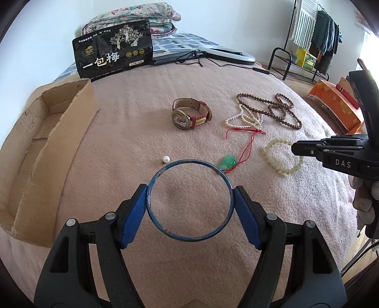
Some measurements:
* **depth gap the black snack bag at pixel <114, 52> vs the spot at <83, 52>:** 6 cm
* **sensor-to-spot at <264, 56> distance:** 160 cm
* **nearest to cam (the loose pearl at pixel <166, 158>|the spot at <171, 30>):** the loose pearl at pixel <166, 158>
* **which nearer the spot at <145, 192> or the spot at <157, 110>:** the spot at <145, 192>
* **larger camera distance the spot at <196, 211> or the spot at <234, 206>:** the spot at <196, 211>
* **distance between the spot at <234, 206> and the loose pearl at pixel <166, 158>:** 9 cm
